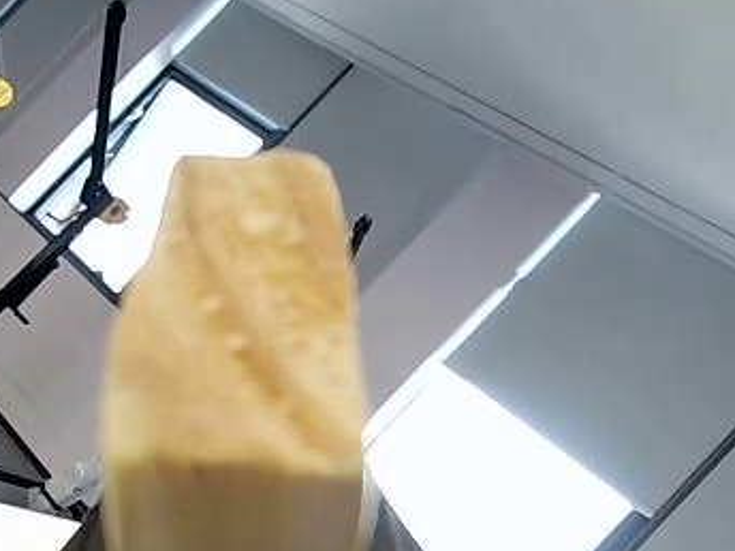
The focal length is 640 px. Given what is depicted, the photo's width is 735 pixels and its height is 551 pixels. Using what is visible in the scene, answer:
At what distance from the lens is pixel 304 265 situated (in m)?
0.064

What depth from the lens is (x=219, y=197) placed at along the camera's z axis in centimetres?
6.7

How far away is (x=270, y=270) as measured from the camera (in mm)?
62

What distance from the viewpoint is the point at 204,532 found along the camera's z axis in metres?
0.051

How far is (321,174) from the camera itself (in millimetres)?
81

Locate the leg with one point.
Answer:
(227, 481)

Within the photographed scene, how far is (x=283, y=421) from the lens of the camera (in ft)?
0.182
